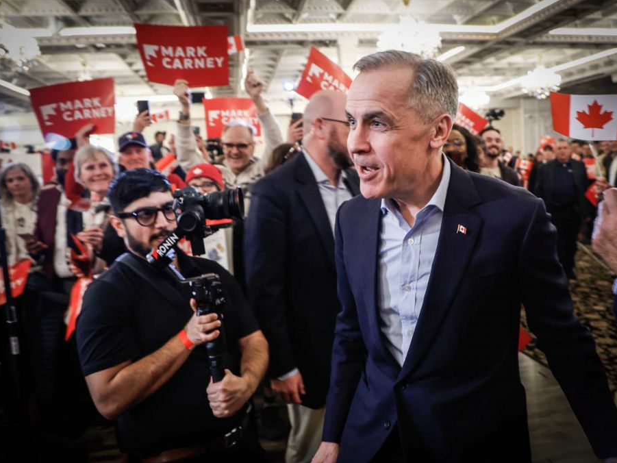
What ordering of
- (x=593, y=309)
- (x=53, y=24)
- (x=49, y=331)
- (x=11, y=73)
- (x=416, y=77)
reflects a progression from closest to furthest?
(x=416, y=77)
(x=49, y=331)
(x=593, y=309)
(x=53, y=24)
(x=11, y=73)

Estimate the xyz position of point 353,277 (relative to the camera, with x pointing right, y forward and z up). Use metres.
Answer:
(0.14, 1.46, -0.14)

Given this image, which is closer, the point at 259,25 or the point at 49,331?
the point at 49,331

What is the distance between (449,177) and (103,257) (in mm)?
2025

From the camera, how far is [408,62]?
1266 millimetres

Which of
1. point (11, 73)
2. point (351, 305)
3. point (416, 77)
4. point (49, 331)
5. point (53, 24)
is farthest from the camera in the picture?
point (11, 73)

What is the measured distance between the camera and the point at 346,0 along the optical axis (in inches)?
308

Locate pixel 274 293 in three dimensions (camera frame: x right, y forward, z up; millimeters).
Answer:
(-159, 2207, -289)

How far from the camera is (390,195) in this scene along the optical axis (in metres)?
1.35

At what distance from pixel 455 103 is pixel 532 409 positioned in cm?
277

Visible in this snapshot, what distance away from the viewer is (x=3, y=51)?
15.8 ft

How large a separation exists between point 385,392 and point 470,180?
66cm

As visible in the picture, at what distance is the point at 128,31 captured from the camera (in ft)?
28.2

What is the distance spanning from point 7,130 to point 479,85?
17533 mm

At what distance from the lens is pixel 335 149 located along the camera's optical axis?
2.35 meters

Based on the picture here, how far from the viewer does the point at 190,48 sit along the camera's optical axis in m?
3.65

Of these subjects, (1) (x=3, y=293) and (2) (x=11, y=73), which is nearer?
(1) (x=3, y=293)

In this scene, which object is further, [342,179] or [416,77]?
[342,179]

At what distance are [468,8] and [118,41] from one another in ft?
21.2

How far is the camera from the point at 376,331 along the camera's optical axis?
137cm

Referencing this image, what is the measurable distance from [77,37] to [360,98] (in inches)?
359

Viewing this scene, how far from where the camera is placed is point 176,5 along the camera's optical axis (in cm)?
757

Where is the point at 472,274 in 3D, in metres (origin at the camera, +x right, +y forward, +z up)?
(0.43, 1.23, -0.11)
